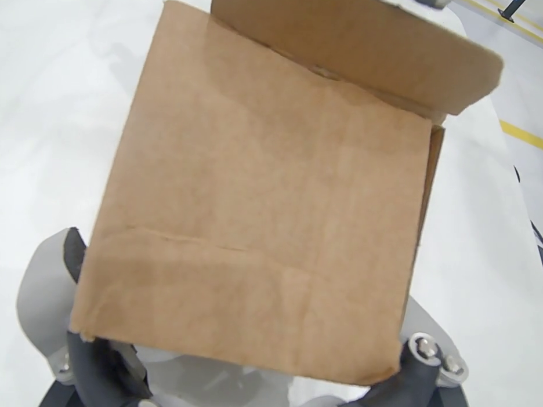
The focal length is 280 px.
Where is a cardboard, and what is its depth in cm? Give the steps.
Pixel: (256, 232)
Edge pixels: (126, 124), (420, 226)
Apparent size = sqrt((420 - 126)**2 + (226 - 124)**2) = 311 px
True size ~ 8.9 cm
Distance from the camera = focal length * true size / apparent size = 280 * 8.9 / 311 = 8.0 cm
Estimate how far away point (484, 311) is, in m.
0.18
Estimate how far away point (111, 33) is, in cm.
19.7
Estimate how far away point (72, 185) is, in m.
0.14
